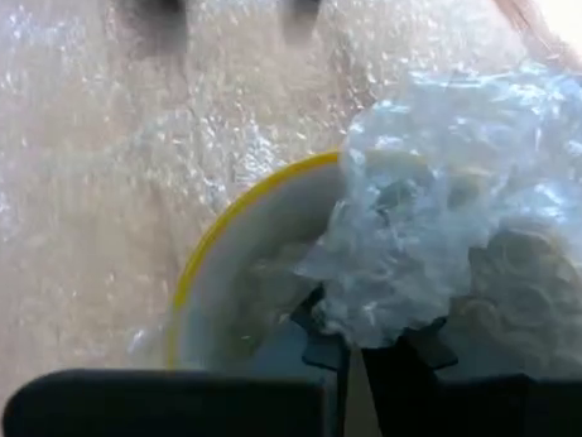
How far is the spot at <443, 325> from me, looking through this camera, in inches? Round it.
Approximately 3 inches.
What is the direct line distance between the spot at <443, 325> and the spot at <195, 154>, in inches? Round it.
Approximately 6 inches.
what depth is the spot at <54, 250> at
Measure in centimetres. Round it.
Approximately 19 centimetres.
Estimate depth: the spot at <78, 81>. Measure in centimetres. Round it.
Approximately 22 centimetres.
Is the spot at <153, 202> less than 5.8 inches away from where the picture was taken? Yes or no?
No.
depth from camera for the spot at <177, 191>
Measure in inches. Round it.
Approximately 7 inches.
